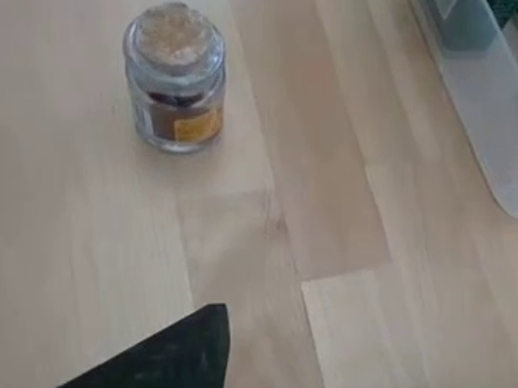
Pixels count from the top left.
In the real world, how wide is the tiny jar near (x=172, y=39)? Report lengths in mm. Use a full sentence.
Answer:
Measured across, the tiny jar near (x=172, y=39) comes to 38 mm.
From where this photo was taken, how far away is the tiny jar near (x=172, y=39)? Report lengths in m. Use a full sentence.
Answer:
Looking through the camera, the tiny jar near (x=172, y=39) is about 0.190 m away.
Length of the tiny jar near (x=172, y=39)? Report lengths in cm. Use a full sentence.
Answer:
Judging from the image, the tiny jar near (x=172, y=39) is about 6.4 cm long.
